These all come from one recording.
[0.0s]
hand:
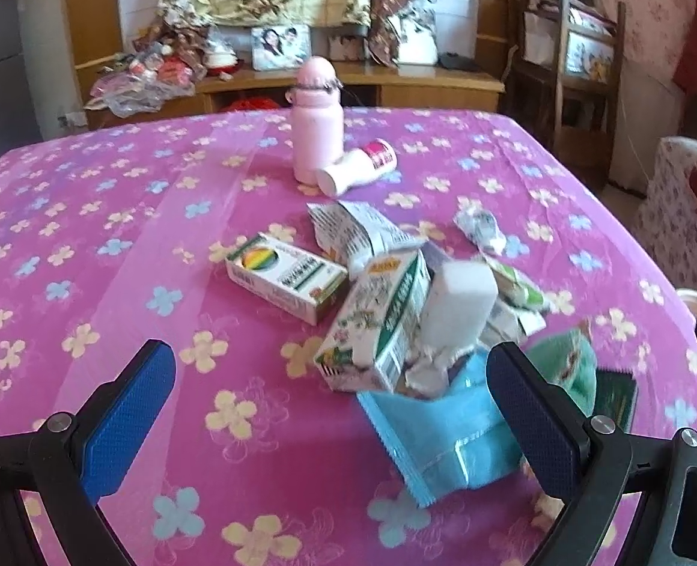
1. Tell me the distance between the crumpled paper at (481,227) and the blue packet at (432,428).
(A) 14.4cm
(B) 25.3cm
(B) 25.3cm
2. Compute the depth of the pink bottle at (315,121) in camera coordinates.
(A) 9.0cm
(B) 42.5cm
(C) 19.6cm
(B) 42.5cm
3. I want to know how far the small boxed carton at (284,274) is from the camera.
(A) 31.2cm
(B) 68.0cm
(A) 31.2cm
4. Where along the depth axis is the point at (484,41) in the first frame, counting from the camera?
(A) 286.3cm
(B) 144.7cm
(B) 144.7cm
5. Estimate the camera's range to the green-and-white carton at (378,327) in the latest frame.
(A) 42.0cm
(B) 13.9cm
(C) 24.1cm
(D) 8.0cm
(C) 24.1cm
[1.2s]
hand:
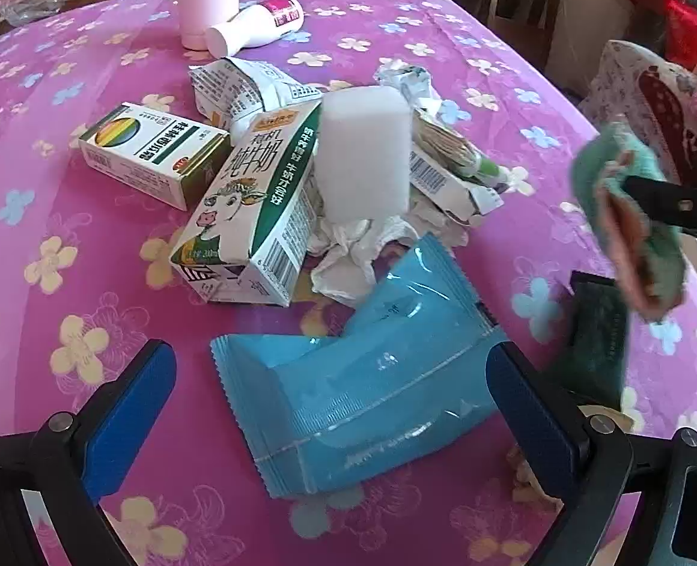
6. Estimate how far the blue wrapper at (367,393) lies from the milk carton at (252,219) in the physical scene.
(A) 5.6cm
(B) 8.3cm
(B) 8.3cm
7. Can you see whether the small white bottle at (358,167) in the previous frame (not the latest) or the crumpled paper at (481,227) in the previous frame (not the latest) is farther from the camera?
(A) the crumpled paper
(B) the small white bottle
(B) the small white bottle
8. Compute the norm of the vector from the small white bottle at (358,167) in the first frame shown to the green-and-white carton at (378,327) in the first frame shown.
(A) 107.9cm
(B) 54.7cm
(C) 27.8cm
(C) 27.8cm
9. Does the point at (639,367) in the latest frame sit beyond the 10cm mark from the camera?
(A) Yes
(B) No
(A) Yes
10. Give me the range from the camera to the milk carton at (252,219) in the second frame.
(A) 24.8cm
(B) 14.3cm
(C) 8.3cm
(B) 14.3cm
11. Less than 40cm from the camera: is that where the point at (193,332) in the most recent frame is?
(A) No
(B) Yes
(B) Yes
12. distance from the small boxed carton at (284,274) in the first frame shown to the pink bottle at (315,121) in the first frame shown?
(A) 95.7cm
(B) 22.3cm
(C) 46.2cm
(B) 22.3cm
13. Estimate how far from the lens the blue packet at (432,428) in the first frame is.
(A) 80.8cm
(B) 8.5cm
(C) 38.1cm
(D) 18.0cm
(D) 18.0cm
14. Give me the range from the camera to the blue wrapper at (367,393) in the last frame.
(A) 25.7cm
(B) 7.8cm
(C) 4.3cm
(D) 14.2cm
(D) 14.2cm
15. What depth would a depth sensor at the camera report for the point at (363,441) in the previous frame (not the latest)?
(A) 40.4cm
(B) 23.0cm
(B) 23.0cm
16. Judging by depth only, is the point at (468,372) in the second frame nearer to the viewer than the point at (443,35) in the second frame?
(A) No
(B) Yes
(B) Yes
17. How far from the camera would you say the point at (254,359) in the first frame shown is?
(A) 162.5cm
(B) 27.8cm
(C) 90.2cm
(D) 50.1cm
(B) 27.8cm
